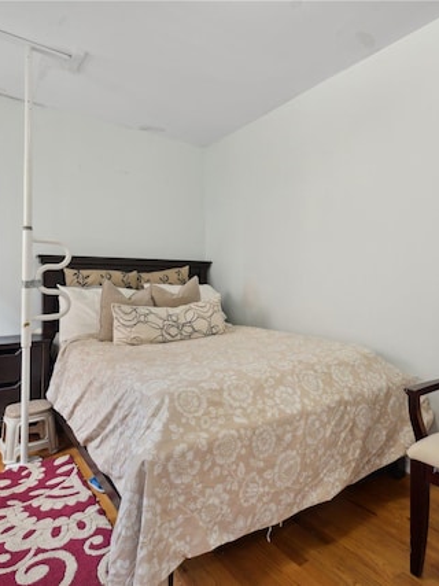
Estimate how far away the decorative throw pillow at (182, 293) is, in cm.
256.2
